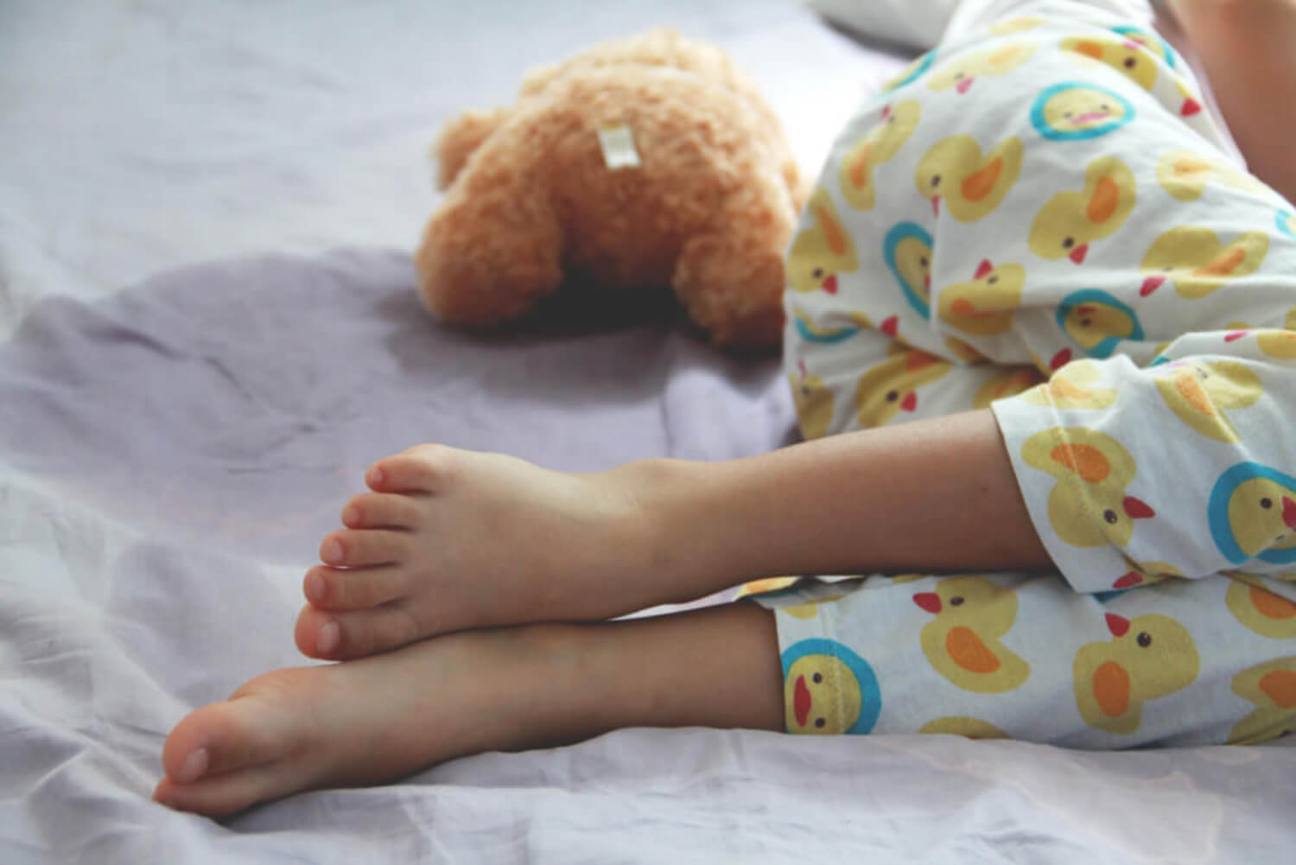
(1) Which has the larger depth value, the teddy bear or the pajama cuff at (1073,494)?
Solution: the teddy bear
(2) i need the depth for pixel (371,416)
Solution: 77.4 cm
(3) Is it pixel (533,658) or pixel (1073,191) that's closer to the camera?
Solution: pixel (533,658)
